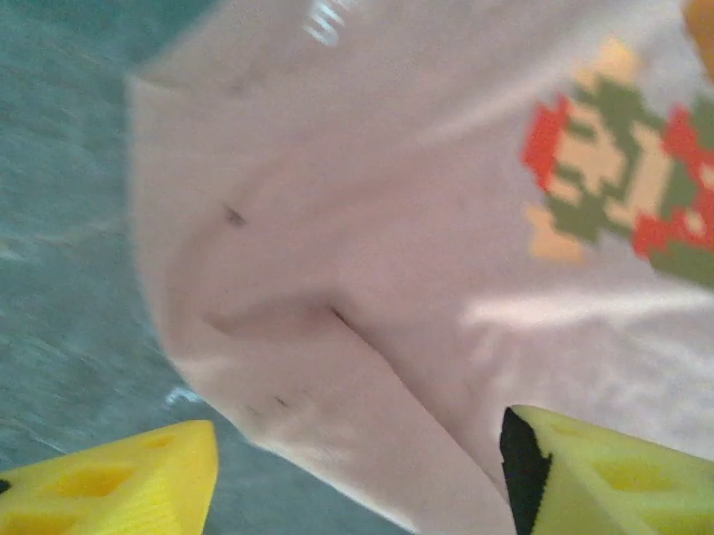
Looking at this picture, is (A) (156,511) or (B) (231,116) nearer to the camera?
(A) (156,511)

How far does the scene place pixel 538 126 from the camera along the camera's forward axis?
186 millimetres

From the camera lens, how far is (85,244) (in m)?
0.181

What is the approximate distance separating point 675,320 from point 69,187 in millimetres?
265

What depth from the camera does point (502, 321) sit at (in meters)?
0.188

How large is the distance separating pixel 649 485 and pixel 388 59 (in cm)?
17.1

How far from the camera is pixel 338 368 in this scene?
7.24 inches

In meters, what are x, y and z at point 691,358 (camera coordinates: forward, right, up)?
(0.191, 0.149, -0.039)

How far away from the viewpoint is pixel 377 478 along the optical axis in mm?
182

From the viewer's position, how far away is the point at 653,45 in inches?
7.35

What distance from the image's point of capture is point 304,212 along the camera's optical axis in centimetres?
18.4

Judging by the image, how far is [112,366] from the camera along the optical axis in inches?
7.19

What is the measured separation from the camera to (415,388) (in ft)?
0.617

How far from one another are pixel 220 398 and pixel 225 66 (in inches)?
5.39

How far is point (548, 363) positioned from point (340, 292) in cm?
9.5

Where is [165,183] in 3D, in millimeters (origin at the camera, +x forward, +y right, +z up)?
(181, -77, 35)

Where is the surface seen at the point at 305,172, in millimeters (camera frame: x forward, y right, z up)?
(184, -19, 40)

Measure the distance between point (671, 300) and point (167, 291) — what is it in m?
0.217

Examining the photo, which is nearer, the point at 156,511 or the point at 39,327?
the point at 156,511

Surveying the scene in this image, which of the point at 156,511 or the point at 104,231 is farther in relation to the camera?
the point at 104,231

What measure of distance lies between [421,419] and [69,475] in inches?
5.63
